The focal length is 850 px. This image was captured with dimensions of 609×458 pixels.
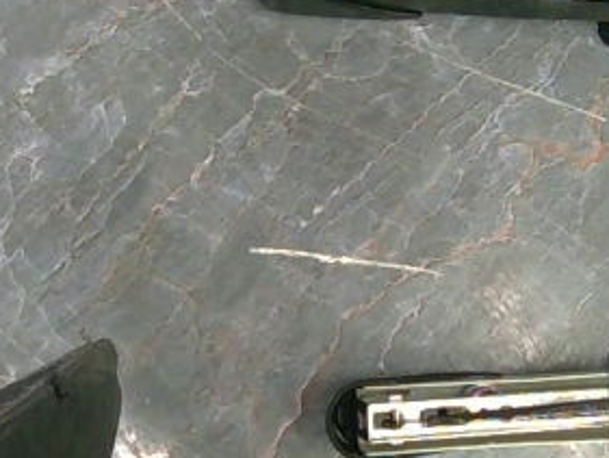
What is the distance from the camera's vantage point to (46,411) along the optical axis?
4.72 inches

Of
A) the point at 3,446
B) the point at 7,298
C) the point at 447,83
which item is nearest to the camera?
the point at 3,446

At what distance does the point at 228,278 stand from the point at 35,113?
8.7 cm

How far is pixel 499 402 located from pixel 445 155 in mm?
93

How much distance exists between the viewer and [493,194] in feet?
1.030

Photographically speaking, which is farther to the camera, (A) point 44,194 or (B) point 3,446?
(A) point 44,194

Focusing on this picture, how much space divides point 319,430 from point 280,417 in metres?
0.015

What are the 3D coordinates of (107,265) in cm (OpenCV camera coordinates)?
(-6.7, 1.3, 29.9)

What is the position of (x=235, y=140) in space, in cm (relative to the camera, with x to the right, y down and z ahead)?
(-2.4, -3.2, 30.8)

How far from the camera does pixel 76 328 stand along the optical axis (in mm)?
296

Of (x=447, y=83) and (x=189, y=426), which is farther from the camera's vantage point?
(x=447, y=83)

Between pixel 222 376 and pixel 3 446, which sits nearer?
pixel 3 446

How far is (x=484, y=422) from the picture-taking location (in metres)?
0.280

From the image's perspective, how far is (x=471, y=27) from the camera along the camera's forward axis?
32.0 centimetres

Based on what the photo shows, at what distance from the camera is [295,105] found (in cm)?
31.1

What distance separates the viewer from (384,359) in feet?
0.998

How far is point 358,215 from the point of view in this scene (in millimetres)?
309

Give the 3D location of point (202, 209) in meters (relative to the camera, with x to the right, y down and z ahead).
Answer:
(-0.035, -0.007, 0.304)

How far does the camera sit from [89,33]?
12.09 inches

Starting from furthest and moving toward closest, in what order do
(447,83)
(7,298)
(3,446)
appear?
1. (447,83)
2. (7,298)
3. (3,446)

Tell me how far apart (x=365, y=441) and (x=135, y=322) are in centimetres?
8.9

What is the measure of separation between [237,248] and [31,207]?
0.071 metres

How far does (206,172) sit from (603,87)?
0.508ft
